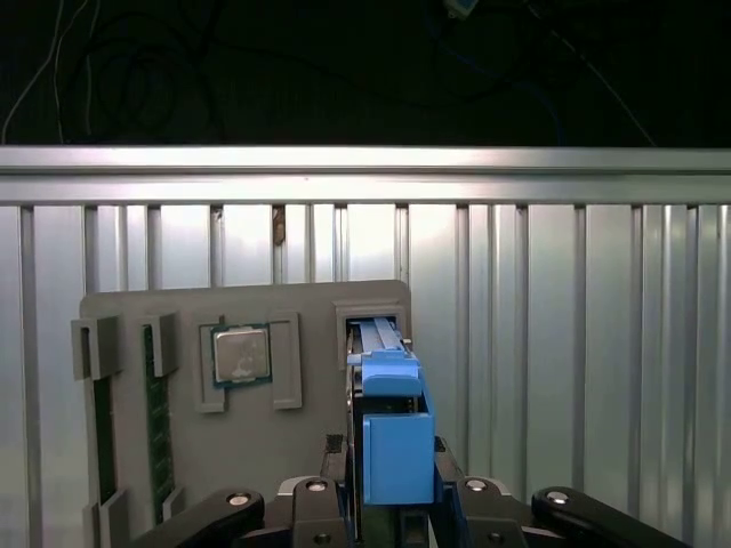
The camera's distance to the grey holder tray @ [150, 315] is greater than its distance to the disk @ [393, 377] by 14.1 cm.
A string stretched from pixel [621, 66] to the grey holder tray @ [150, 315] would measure 126.6 cm.
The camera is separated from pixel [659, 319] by 30.2 cm.
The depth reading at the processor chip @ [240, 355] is 27.2 cm.
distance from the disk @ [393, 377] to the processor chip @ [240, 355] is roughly 16.2 cm
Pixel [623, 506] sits 30.3 cm from the camera.
